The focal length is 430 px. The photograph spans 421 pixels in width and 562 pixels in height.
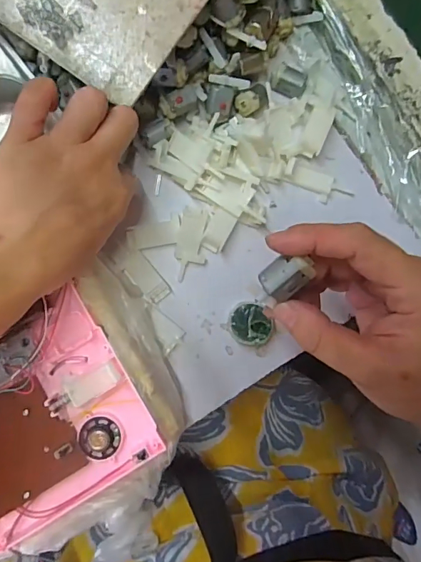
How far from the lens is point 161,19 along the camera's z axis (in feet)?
0.858

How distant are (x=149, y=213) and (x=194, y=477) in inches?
8.12

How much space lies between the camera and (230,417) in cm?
40.1

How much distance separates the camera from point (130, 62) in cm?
26.4

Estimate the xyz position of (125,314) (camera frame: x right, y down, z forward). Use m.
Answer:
(-0.060, 0.023, 0.305)

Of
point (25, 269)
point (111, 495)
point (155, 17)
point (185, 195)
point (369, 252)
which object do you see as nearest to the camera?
point (369, 252)

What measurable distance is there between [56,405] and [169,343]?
0.091 m

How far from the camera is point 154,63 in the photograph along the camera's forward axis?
0.265 meters

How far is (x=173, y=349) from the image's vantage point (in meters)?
0.339

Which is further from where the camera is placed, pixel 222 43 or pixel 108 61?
pixel 222 43

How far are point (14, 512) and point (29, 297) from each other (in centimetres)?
16.5

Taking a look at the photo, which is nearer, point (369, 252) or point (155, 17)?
point (369, 252)

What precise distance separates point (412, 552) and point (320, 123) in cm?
75.4

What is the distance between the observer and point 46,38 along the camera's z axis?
260mm

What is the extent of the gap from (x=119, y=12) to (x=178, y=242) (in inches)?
6.45

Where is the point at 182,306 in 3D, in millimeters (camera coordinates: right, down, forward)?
(-23, 20, 341)

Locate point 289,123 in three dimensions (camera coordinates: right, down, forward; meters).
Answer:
(0.064, -0.128, 0.339)

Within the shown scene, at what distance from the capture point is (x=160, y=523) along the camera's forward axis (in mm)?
366

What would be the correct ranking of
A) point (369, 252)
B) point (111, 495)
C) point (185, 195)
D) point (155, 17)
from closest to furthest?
point (369, 252) → point (155, 17) → point (111, 495) → point (185, 195)

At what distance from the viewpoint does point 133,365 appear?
29.6 cm

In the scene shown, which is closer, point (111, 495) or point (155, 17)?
point (155, 17)

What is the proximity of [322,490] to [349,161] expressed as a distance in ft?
0.951

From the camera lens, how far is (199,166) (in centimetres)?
31.9
